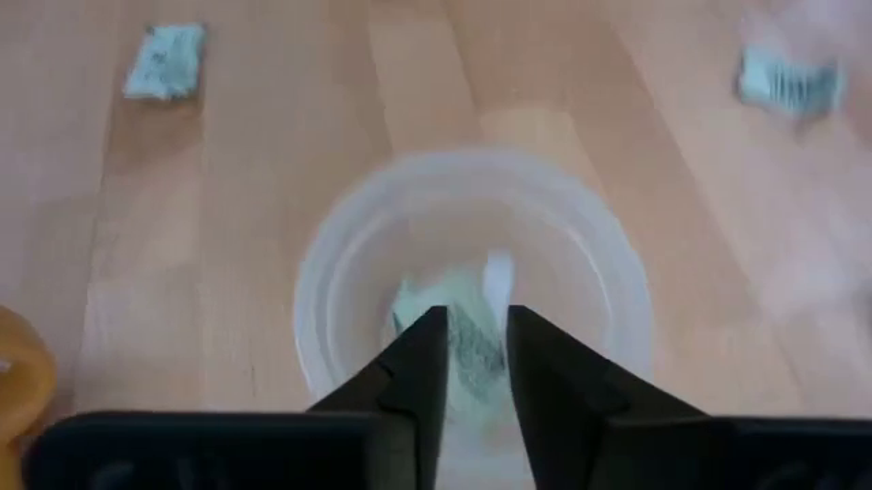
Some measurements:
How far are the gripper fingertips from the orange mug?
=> ~15.1 centimetres
